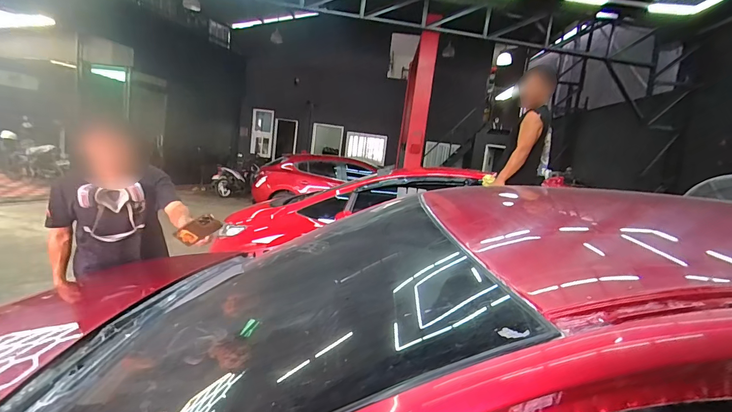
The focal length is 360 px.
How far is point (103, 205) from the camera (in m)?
1.47
